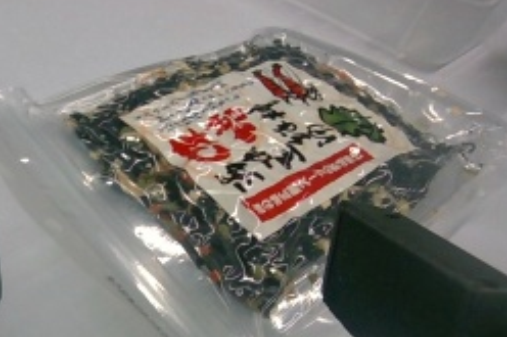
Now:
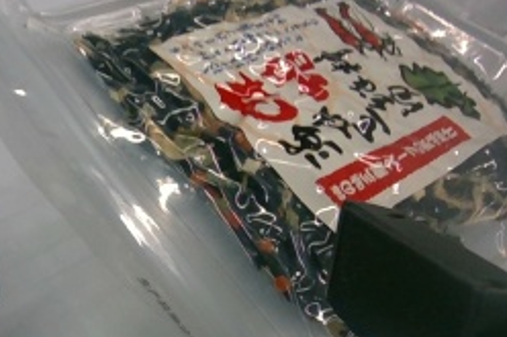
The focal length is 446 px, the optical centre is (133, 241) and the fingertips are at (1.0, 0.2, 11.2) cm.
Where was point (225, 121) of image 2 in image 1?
[175, 165]
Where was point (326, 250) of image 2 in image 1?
[251, 249]
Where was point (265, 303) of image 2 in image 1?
[207, 291]
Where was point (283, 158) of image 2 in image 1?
[217, 187]
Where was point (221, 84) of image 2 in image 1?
[174, 138]
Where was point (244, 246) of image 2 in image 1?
[187, 252]
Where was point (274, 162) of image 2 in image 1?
[211, 191]
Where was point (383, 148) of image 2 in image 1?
[298, 172]
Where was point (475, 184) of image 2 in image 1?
[374, 193]
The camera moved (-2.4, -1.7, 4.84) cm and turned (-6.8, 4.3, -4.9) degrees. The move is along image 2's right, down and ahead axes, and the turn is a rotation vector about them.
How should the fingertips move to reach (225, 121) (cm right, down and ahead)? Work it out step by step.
Match in image 1: (175, 165)
Lens distortion: small
With the camera's turn undone = (175, 165) rotated by (6.8, -4.3, 4.9) degrees = (151, 112)
Parallax in x = 151 − 225 = -74 px
Pixels from centre = 151 − 133 = 18 px
Depth = (focal length × move right − pixels from centre × move ahead) / parallax = (446 × (-2.4) − 18 × 4.84) / (-74) = (-1070.4 − 87.12) / (-74) = -1157.52 / (-74) = 15.6 cm
Right of the camera = (x − centre x) × depth / focal length = (225 − 133) × 15.6 / 446 = 3.2 cm
Down from the camera = (y − centre y) × depth / focal length = (121 − 241) × 15.6 / 446 = -4.2 cm
From the fingertips = (right, down, depth) − fingertips = (3.2, -4.2, 15.6) − (1.0, 0.2, 11.2) = (2.2, -4.4, 4.4) cm
If I closed now, would that point be between the fingertips? no
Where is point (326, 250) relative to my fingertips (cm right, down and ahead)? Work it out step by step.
Match in image 1: (251, 249)
Lens distortion: small
With the camera's turn undone = (251, 249) rotated by (6.8, -4.3, 4.9) degrees = (217, 205)
Parallax in x = 217 − 326 = -109 px
Pixels from centre = 217 − 133 = 84 px
Depth = (focal length × move right − pixels from centre × move ahead) / parallax = (446 × (-2.4) − 84 × 4.84) / (-109) = (-1070.4 − 406.56) / (-109) = -1476.96 / (-109) = 13.6 cm
Right of the camera = (x − centre x) × depth / focal length = (326 − 133) × 13.6 / 446 = 5.9 cm
Down from the camera = (y − centre y) × depth / focal length = (250 − 241) × 13.6 / 446 = 0.3 cm
From the fingertips = (right, down, depth) − fingertips = (5.9, 0.3, 13.6) − (1.0, 0.2, 11.2) = (4.9, 0.1, 2.4) cm
If I closed now, would that point be between the fingertips? no
